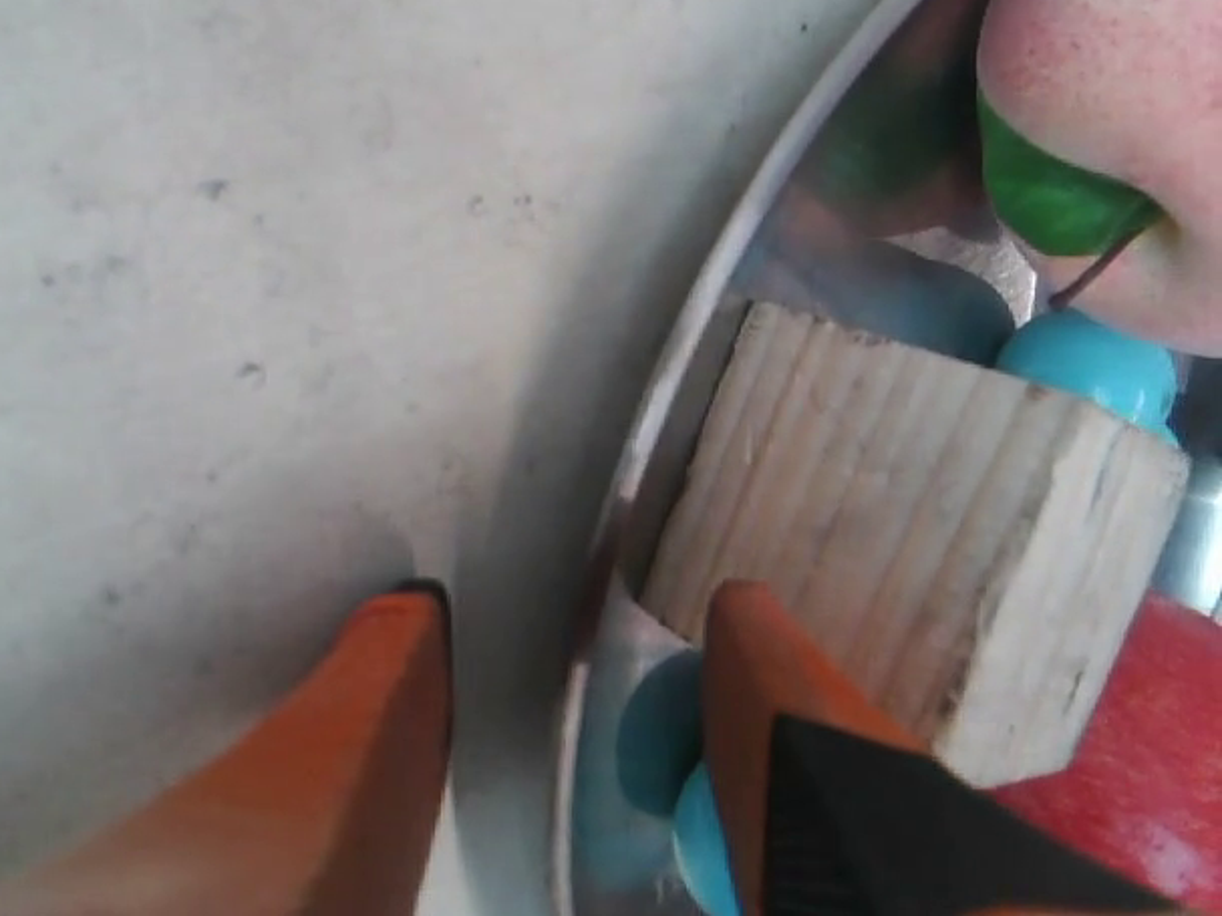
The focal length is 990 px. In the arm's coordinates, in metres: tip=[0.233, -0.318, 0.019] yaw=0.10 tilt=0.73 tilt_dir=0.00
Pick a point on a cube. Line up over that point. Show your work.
Cube: at (900, 524)
Going straight down, the gripper lands at: (565, 635)
Offset right in the picture ≈ 0.034 m
Offset up in the picture ≈ 0.013 m
Picture right, in the arm's axes = (cos(yaw), sin(yaw)) = (cos(0.10), sin(0.10)) = (0.995, 0.100)
Picture up, in the arm's axes = (-sin(yaw), cos(yaw)) = (-0.100, 0.995)
Move = offset right × picture right + offset up × picture up = 0.034 × (0.995, 0.100) + 0.013 × (-0.100, 0.995) = (0.033, 0.016) m
Goal = tip + move = (0.233, -0.318) + (0.033, 0.016) = (0.266, -0.302) m
Length of the move = √(0.033² + 0.016²) = 0.037 m
Lined up before moving (within 0.02 m)? 0.037 ≥ 0.02, so no
